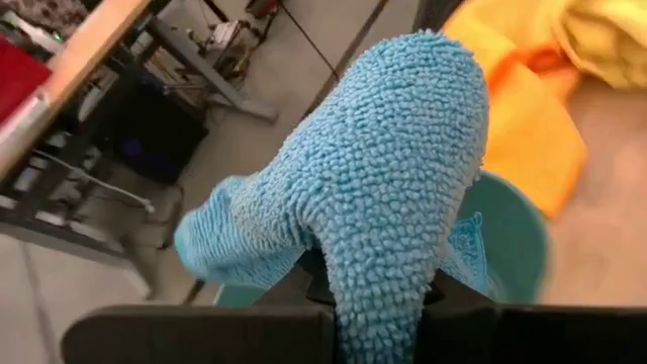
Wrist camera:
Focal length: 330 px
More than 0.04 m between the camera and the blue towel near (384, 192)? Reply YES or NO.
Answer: YES
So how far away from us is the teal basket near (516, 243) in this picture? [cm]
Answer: 18.9 cm
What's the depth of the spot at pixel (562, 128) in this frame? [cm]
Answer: 27.2 cm
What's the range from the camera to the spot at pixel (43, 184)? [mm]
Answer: 1722 mm
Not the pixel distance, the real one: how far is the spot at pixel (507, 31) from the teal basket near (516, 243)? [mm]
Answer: 231 mm
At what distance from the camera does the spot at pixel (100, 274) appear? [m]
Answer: 2.122 m
